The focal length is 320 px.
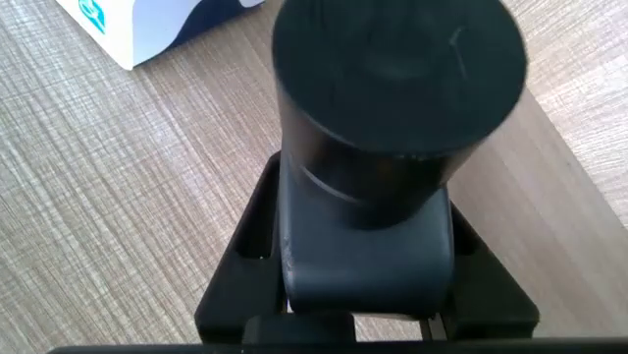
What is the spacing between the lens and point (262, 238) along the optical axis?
0.090 m

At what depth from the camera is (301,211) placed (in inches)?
2.81

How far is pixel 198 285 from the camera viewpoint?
0.521 ft

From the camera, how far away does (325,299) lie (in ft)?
0.229

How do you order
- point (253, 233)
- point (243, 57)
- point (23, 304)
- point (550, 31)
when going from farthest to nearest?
point (550, 31), point (243, 57), point (23, 304), point (253, 233)

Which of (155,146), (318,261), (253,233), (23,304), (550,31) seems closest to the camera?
(318,261)

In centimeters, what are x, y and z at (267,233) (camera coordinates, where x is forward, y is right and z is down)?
(9.1, -1.3, 1.7)

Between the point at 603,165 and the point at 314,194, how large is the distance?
379mm

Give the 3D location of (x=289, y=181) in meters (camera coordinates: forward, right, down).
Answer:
(0.074, -0.005, 0.001)

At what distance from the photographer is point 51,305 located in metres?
0.134

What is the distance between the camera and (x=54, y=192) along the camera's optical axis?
14.5 centimetres

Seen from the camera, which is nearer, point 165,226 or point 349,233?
point 349,233

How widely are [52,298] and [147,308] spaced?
0.037 metres

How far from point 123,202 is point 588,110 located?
387mm

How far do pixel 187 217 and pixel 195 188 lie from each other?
0.053 ft

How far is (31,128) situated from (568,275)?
0.397m

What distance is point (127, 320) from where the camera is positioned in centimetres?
14.3

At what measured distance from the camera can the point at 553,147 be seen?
1.053 ft

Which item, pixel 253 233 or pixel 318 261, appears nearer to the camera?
pixel 318 261

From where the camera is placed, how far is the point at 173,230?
16.1cm

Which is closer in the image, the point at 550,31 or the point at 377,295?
the point at 377,295

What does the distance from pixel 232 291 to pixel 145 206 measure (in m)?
0.107

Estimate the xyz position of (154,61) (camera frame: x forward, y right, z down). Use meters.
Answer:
(0.182, -0.091, -0.065)
